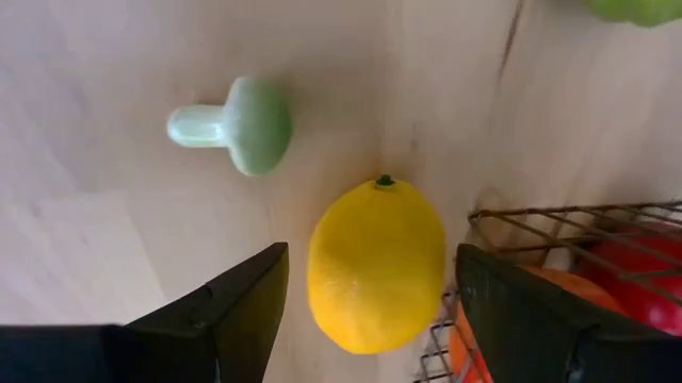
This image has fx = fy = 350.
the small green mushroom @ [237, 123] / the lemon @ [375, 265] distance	0.06 m
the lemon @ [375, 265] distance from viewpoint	0.11 m
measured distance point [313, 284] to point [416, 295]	0.04 m
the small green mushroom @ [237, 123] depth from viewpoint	0.10 m
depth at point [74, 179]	0.11 m
